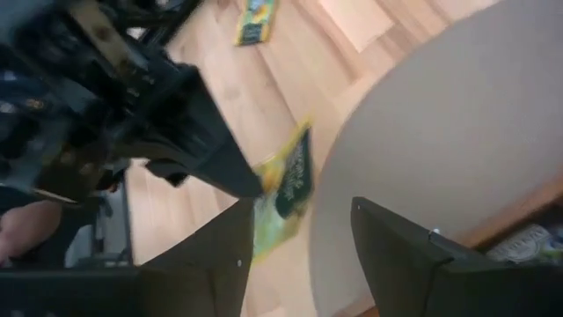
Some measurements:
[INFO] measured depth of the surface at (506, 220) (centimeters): 15.4
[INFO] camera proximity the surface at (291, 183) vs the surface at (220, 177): surface at (291, 183)
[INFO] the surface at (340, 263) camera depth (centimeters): 25.0
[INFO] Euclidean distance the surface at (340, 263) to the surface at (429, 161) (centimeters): 11.4
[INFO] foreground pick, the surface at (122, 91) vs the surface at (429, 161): surface at (122, 91)
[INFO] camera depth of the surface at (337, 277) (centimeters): 24.9
